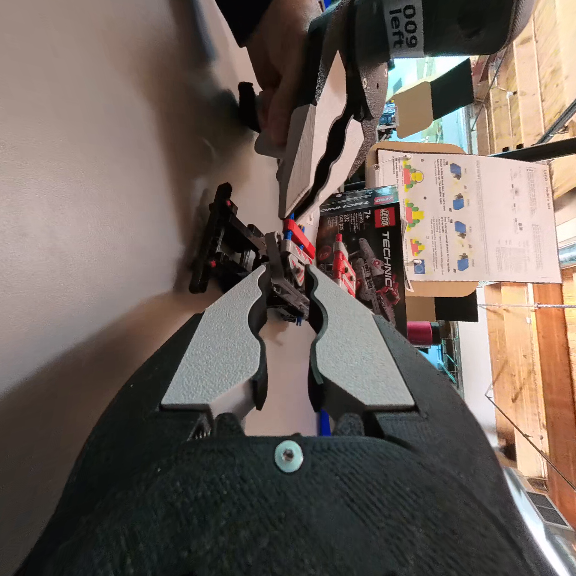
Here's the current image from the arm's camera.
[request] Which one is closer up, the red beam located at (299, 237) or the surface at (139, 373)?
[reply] The surface at (139, 373)
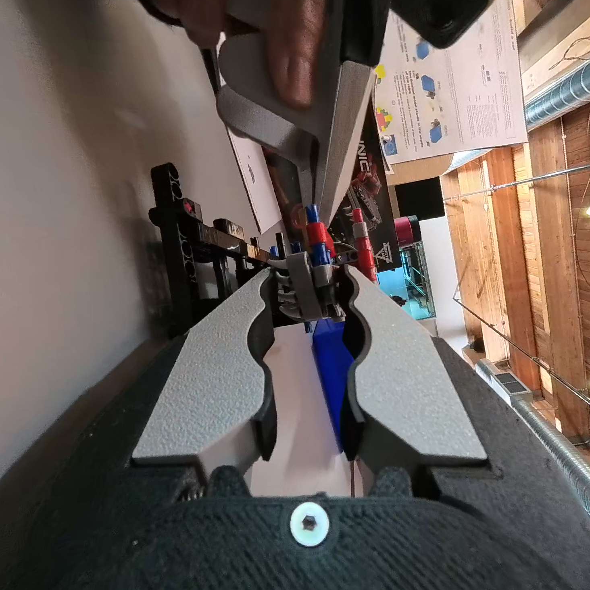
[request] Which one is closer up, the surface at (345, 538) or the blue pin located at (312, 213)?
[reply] The surface at (345, 538)
